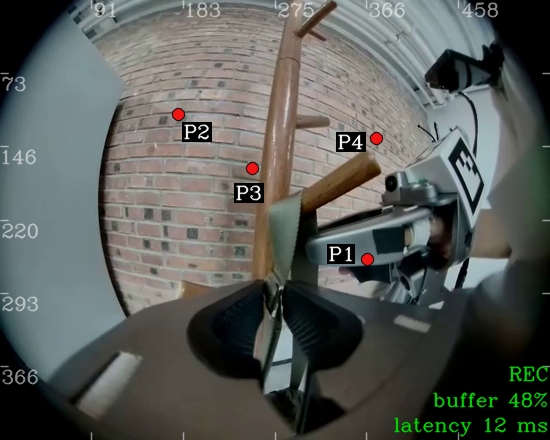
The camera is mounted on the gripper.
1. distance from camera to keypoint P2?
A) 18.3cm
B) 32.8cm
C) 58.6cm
B
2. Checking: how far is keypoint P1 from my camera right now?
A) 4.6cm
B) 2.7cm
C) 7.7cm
C
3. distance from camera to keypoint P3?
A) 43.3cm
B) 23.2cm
A
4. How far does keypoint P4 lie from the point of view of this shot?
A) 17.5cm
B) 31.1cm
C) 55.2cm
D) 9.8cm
C
